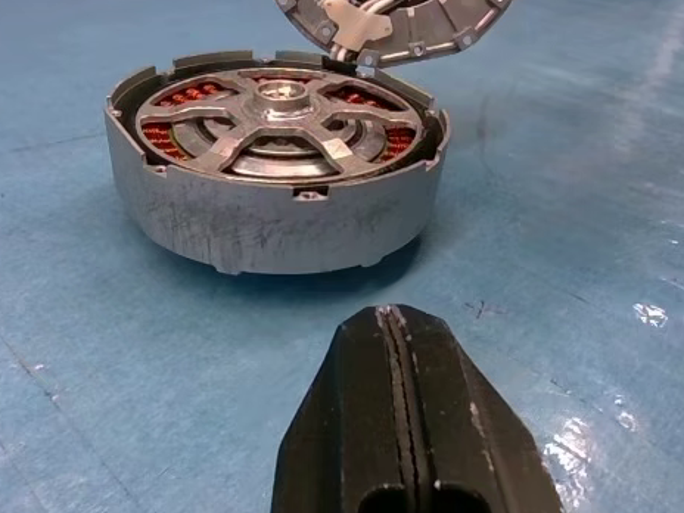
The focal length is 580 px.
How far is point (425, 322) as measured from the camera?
88 millimetres

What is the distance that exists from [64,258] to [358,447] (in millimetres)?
115

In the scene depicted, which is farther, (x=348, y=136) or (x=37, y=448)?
(x=348, y=136)

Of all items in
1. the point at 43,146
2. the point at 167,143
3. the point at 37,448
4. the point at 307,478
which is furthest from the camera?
the point at 43,146

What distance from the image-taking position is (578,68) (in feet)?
1.013

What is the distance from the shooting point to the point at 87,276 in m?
0.146

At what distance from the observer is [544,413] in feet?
0.410

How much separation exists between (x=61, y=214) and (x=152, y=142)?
45 millimetres

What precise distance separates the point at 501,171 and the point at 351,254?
0.090 meters

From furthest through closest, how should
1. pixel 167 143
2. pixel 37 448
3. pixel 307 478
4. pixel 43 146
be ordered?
1. pixel 43 146
2. pixel 167 143
3. pixel 37 448
4. pixel 307 478

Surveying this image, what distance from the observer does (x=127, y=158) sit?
138 mm

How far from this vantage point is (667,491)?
0.114m

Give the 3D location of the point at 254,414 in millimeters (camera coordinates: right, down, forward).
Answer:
(-18, 32, 117)

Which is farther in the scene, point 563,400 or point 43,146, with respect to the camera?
point 43,146

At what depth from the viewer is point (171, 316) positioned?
137 millimetres

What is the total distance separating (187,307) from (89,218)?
0.049 meters

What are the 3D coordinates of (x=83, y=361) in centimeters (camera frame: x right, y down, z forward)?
(-5.6, 2.3, 12.4)

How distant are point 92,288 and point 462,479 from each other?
11.1 cm

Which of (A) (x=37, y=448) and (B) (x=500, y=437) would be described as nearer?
(B) (x=500, y=437)

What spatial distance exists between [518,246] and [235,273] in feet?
0.277

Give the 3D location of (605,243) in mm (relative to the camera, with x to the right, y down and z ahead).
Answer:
(81, -4, 180)

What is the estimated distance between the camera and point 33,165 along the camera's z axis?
0.187 meters

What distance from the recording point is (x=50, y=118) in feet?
0.702
